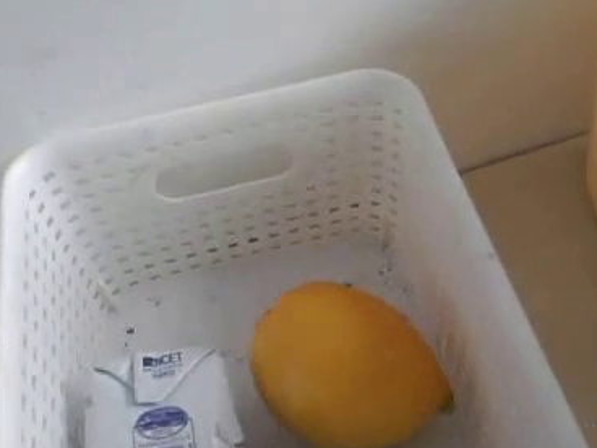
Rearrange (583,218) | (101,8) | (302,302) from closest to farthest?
(101,8)
(302,302)
(583,218)

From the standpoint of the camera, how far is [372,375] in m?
0.263

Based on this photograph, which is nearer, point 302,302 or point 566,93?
point 302,302

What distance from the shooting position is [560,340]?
1.021ft

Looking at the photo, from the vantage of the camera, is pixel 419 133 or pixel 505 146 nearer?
pixel 419 133

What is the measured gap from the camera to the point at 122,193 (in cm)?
29.8

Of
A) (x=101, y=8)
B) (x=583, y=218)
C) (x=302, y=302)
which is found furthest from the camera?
(x=583, y=218)

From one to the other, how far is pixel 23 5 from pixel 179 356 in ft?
0.398

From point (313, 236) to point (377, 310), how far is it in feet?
0.247

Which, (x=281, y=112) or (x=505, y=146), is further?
(x=505, y=146)

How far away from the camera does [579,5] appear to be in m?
0.305

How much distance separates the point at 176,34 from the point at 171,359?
0.107 m

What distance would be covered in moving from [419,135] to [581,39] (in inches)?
3.86

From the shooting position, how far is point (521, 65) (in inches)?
12.66

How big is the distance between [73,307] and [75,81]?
0.086 metres

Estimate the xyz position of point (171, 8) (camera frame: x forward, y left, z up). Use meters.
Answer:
(0.249, 0.041, 0.068)

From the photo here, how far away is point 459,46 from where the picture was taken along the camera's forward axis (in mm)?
302

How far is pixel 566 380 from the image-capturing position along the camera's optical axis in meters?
0.301

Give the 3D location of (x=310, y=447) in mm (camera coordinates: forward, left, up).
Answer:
(293, -4, -79)

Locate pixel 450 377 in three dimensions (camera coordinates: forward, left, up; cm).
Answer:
(29.4, -5.5, -5.5)

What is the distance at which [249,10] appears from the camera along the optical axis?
0.850 feet

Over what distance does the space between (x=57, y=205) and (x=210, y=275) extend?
0.077m

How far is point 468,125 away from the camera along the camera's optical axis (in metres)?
0.342
